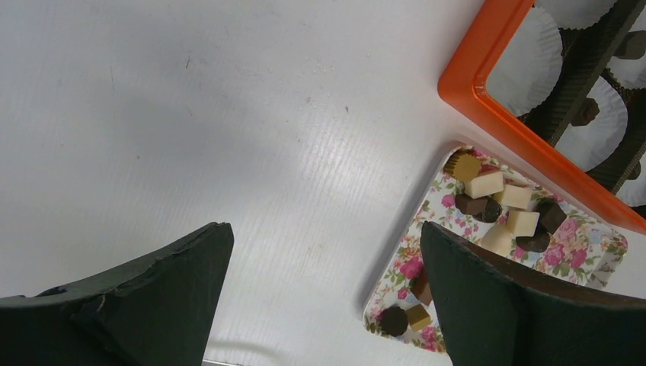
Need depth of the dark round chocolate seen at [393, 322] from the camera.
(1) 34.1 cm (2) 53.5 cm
(1) 34.1 cm
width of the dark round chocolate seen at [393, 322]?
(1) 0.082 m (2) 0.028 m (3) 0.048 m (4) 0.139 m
(2) 0.028 m
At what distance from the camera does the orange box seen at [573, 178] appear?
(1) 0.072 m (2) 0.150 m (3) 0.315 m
(3) 0.315 m
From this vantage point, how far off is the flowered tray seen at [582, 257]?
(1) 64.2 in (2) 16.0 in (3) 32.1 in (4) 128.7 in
(2) 16.0 in
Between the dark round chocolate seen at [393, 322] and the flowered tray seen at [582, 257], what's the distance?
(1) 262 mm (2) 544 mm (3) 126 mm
(1) 262 mm
